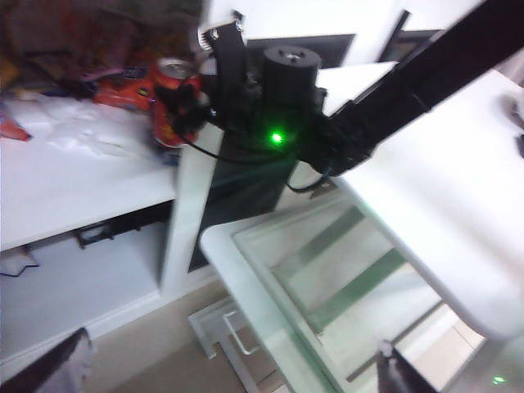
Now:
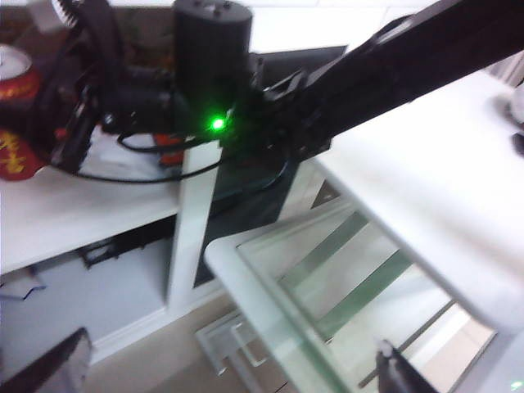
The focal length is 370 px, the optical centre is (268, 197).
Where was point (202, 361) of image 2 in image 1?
[194, 345]
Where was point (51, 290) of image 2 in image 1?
[44, 268]
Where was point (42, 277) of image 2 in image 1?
[36, 255]
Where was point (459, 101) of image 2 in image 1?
[466, 98]
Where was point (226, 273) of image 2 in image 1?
[220, 260]
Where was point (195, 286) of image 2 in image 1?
[189, 271]
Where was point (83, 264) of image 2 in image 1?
[78, 243]
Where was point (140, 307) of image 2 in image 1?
[133, 289]
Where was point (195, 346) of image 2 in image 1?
[187, 330]
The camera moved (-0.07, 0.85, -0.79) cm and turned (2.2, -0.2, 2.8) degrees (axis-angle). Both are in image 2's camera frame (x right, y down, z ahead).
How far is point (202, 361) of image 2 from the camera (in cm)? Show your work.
Match in image 1: (194, 345)
Lens distortion: small
Without the rotation = (194, 345) rotated by (-2.2, 0.2, -2.8) degrees = (202, 365)
Parallax in y = 365 - 361 = 4 px, too small to triangulate
Depth: about 102.1 cm
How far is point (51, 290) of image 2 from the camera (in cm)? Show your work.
Match in image 1: (44, 268)
Lens distortion: small
Without the rotation = (44, 268) rotated by (-2.2, 0.2, -2.8) degrees = (48, 294)
Parallax in y = 294 - 290 = 4 px, too small to triangulate
Depth: about 98.2 cm
